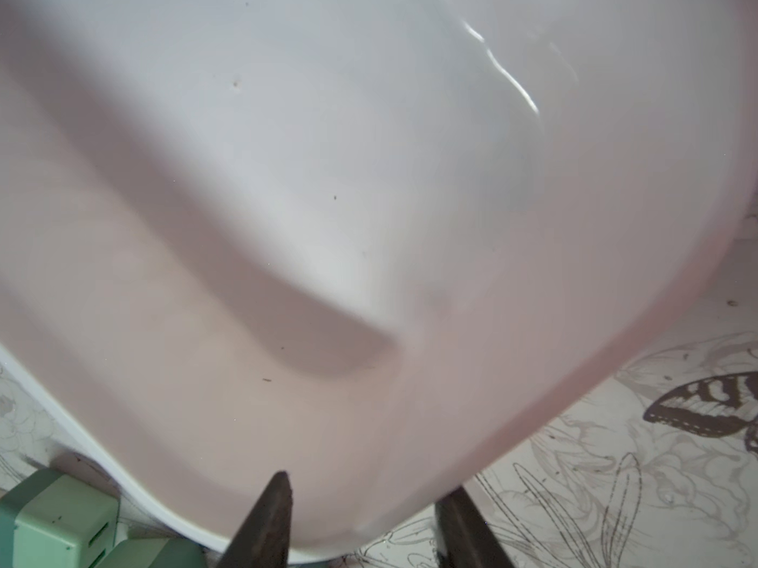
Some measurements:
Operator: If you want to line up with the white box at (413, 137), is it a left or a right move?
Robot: Right
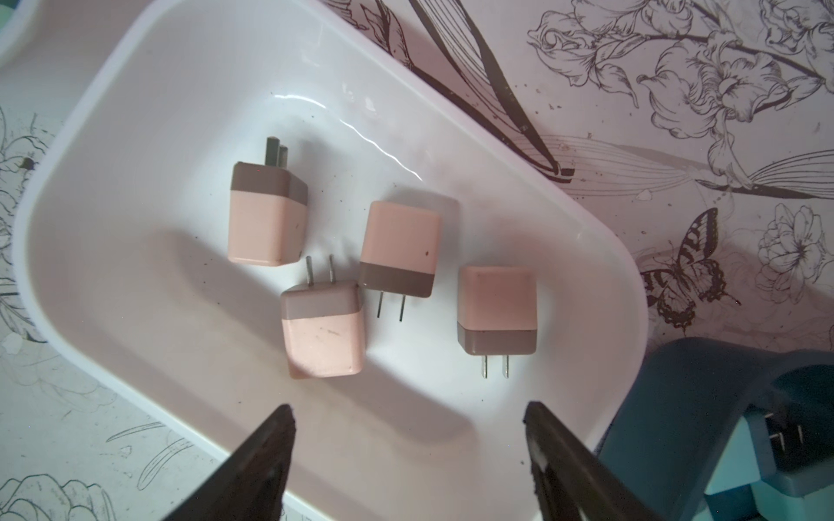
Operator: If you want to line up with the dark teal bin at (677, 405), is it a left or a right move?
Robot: Right
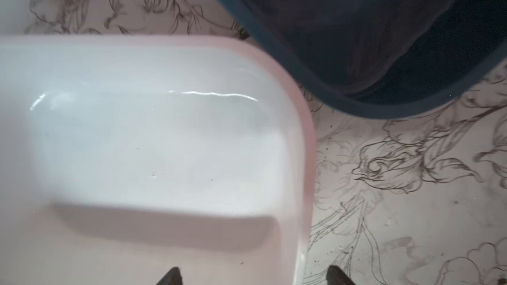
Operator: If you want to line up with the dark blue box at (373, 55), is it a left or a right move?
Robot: Right
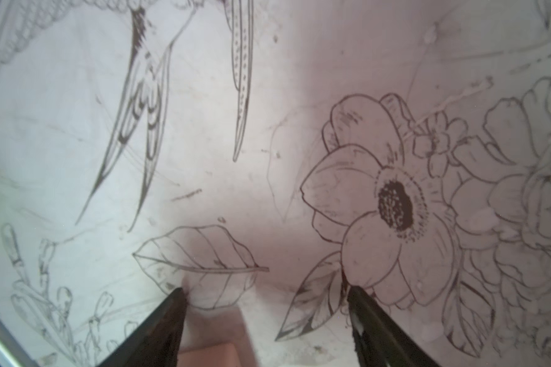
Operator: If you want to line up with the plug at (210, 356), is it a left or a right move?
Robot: Left
